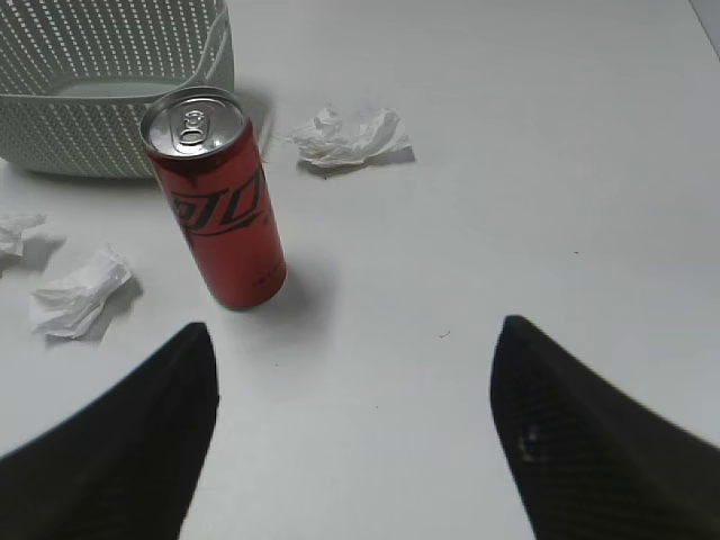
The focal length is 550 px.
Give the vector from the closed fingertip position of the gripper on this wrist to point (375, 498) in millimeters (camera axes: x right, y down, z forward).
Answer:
(8, 113, 187)

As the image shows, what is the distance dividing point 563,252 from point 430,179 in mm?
120

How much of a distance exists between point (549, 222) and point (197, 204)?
0.865 feet

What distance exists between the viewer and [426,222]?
16.84 inches

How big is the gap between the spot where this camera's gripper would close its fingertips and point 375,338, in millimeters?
250

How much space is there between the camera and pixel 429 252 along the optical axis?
410 millimetres

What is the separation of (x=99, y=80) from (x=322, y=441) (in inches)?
16.60

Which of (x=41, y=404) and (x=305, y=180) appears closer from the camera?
(x=41, y=404)

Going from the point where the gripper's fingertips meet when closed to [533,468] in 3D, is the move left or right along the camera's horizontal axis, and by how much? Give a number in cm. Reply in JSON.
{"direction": "right", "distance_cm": 3.2}

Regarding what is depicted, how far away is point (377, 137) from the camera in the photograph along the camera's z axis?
1.491 ft

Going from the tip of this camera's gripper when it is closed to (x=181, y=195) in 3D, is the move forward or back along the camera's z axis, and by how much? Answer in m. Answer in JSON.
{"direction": "forward", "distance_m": 0.171}

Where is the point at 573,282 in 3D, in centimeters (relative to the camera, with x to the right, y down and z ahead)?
(14.8, 2.4, 38.8)

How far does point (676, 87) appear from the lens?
51.2 cm

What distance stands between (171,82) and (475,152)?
30.3 centimetres

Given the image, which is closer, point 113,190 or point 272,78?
point 113,190

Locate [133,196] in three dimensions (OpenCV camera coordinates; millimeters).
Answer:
(-189, -44, 457)

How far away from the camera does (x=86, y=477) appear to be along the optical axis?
0.220ft

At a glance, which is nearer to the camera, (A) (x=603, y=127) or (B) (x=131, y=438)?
(B) (x=131, y=438)

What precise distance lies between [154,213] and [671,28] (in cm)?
53.5

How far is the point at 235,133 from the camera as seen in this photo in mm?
283

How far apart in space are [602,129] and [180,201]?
0.365 meters

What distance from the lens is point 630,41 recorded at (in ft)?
1.834

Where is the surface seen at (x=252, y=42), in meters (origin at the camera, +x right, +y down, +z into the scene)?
(-0.116, -0.219, 0.585)

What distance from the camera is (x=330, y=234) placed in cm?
42.4

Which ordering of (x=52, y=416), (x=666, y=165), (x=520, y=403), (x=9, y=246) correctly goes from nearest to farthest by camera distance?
(x=520, y=403) → (x=52, y=416) → (x=9, y=246) → (x=666, y=165)

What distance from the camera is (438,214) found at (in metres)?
0.432

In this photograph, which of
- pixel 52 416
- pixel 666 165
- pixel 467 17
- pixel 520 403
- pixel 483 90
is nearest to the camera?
pixel 520 403
